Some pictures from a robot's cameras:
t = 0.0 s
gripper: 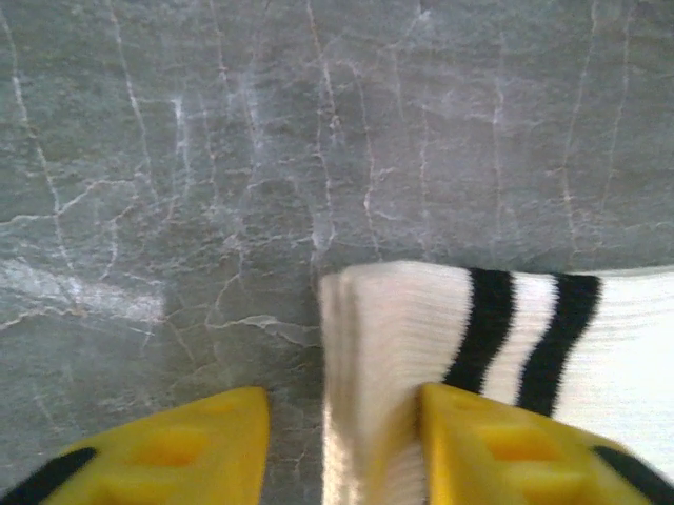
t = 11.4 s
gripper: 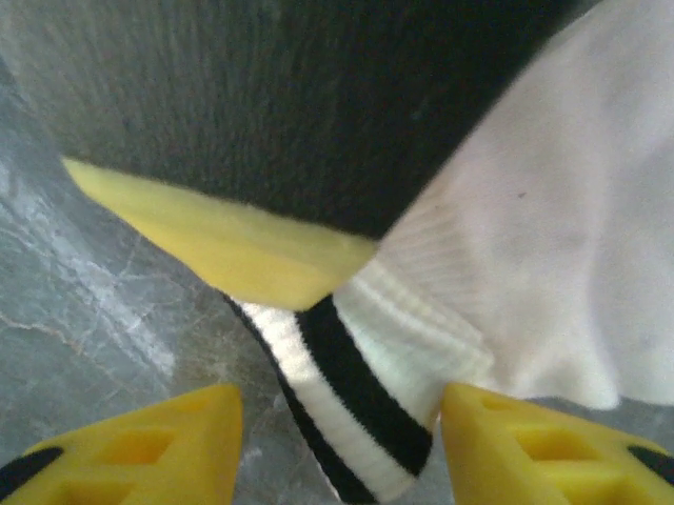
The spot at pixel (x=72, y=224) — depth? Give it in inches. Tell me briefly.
About 4 inches.
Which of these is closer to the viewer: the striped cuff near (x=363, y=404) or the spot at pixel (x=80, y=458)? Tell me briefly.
Should be the spot at pixel (x=80, y=458).
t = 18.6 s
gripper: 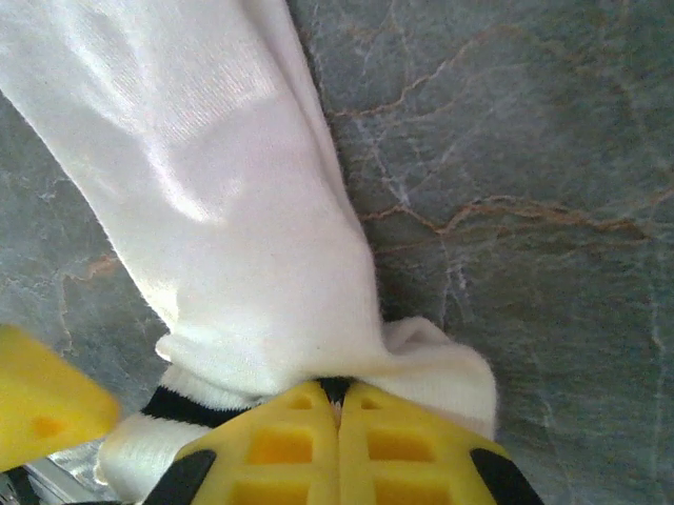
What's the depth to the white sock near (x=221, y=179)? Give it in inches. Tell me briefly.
The white sock near (x=221, y=179) sits about 4 inches away.
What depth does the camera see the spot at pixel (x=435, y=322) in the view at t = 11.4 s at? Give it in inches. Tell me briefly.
Maybe 4 inches.
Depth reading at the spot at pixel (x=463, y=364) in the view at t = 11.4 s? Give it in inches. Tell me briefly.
Estimated at 4 inches.
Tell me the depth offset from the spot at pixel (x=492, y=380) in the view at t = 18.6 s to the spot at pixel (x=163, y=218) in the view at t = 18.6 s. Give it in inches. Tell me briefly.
1 inch more distance.
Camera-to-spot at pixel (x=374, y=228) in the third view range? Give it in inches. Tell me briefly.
Looks like 3 inches.
